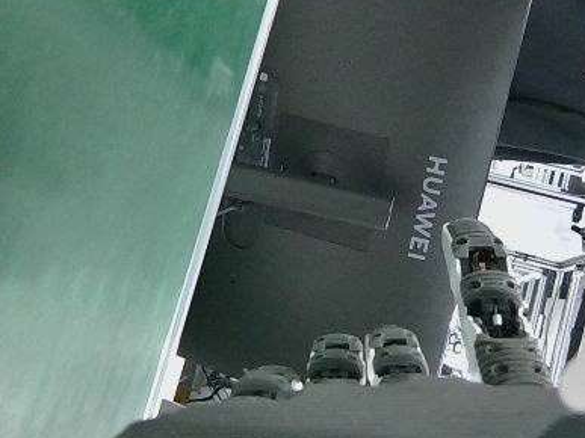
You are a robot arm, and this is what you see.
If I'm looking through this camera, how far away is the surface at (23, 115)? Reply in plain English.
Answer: Roughly 17.9 centimeters from the viewpoint.
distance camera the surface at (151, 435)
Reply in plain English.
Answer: Roughly 9.2 centimeters from the viewpoint.
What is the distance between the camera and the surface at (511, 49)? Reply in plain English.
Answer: The surface at (511, 49) sits about 62.4 centimeters away.
